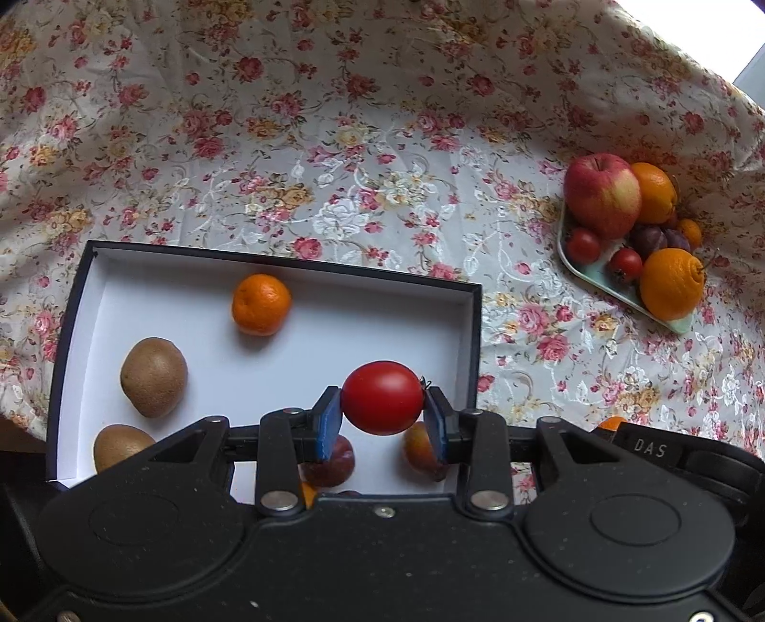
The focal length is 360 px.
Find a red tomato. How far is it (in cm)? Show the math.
Position in the image: (381, 398)
Endpoints: (382, 360), (382, 435)
Size in pixels = 435 - 360 = 75 px
Real size ≈ 3.0 cm
Distance from the camera = focal length × real size / size in pixels = 360 × 3.0 / 75 = 14.4 cm
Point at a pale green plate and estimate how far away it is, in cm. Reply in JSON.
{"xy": [596, 275], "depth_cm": 28.5}
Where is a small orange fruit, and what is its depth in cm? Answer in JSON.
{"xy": [261, 303], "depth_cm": 22.1}
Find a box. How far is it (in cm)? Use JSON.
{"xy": [352, 316], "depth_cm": 25.5}
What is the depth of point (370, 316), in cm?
25.6
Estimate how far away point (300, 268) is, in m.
0.23
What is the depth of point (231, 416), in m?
0.23
